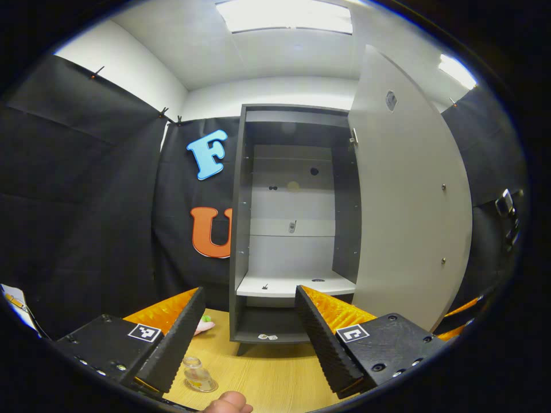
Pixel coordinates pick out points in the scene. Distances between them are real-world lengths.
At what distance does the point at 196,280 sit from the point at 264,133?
2.773 ft

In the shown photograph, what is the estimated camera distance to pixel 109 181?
23.00 inches

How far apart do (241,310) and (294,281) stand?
21.1cm

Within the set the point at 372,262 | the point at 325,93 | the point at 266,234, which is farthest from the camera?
the point at 325,93

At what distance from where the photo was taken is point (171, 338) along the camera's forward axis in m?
0.060

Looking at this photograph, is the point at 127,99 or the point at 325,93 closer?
the point at 127,99

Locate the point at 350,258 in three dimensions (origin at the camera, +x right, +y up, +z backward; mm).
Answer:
(238, -181, -521)

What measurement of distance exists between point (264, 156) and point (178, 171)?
55.6cm

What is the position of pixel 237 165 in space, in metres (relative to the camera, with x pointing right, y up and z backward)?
(-0.097, 0.121, -0.457)

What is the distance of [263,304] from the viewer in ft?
2.065

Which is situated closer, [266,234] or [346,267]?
[346,267]

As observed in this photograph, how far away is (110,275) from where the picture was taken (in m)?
0.529

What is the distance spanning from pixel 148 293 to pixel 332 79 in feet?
9.175

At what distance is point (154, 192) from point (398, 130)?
3.724ft

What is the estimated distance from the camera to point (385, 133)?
0.314 m

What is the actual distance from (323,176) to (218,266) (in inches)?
26.62

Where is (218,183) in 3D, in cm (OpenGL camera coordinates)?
(-29.9, 13.7, -92.8)

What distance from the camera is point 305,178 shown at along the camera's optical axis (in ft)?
2.352

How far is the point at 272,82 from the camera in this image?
5.314ft

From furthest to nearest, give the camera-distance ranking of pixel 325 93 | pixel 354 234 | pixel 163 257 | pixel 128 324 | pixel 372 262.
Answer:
pixel 325 93 > pixel 163 257 > pixel 354 234 > pixel 372 262 > pixel 128 324

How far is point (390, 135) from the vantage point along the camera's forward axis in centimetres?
29.9

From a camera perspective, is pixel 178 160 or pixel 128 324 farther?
pixel 178 160

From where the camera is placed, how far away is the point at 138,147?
0.746m
